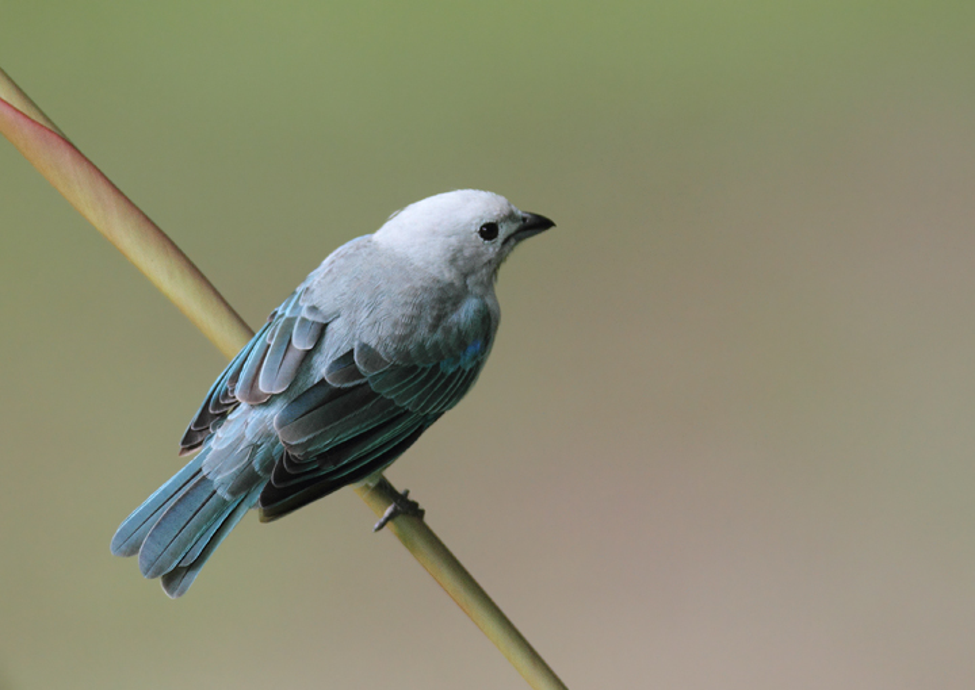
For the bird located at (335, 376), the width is 6.8 centimetres.
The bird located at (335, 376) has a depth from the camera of 31.4 centimetres.
